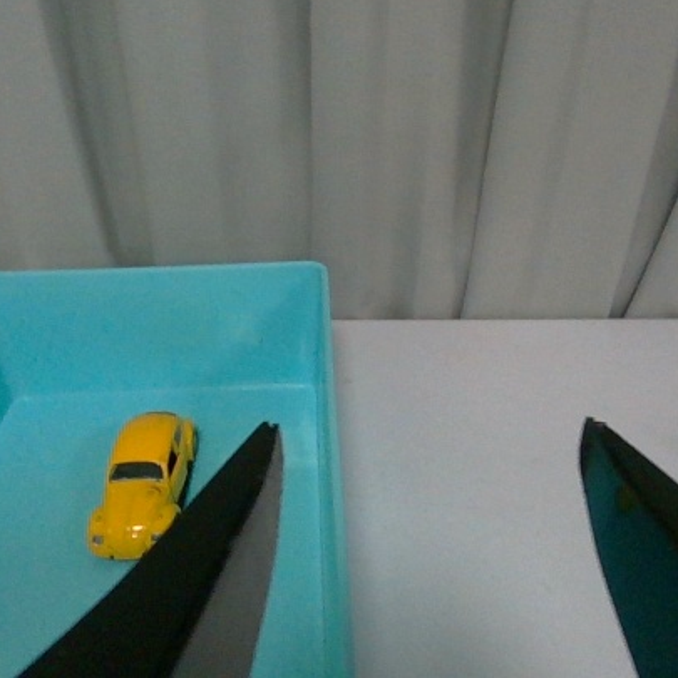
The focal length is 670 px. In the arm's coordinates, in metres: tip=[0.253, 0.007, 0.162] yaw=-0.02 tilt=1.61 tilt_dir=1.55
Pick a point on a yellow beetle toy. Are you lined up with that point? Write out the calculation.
Yellow beetle toy: pixel (139, 486)
Going straight down, the gripper lands: below the picture
Offset right in the picture ~ -0.126 m
Offset up in the picture ~ 0.197 m
Picture right, in the arm's axes = (cos(yaw), sin(yaw)) = (cos(-0.02), sin(-0.02)) = (1.000, -0.020)
Picture up, in the arm's axes = (-sin(yaw), cos(yaw)) = (0.020, 1.000)
Move = offset right * picture right + offset up * picture up = -0.126 * (1.000, -0.020) + 0.197 * (0.020, 1.000) = (-0.122, 0.200) m
New position = tip + move = (0.253, 0.007) + (-0.122, 0.200) = (0.131, 0.207) m
Length of the move = sqrt((-0.122)**2 + 0.200**2) = 0.234 m
Lined up (within 0.02 m)? 0.234 >= 0.02, so no
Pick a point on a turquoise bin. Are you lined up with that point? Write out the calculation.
Turquoise bin: pixel (297, 288)
Going straight down, the gripper lands: below the picture
Offset right in the picture ~ -0.048 m
Offset up in the picture ~ 0.328 m
Picture right, in the arm's axes = (cos(yaw), sin(yaw)) = (cos(-0.02), sin(-0.02)) = (1.000, -0.020)
Picture up, in the arm's axes = (-sin(yaw), cos(yaw)) = (0.020, 1.000)
Move = offset right * picture right + offset up * picture up = -0.048 * (1.000, -0.020) + 0.328 * (0.020, 1.000) = (-0.041, 0.329) m
New position = tip + move = (0.253, 0.007) + (-0.041, 0.329) = (0.212, 0.336) m
Length of the move = sqrt((-0.041)**2 + 0.329**2) = 0.332 m
Lined up (within 0.02 m)? 0.332 >= 0.02, so no
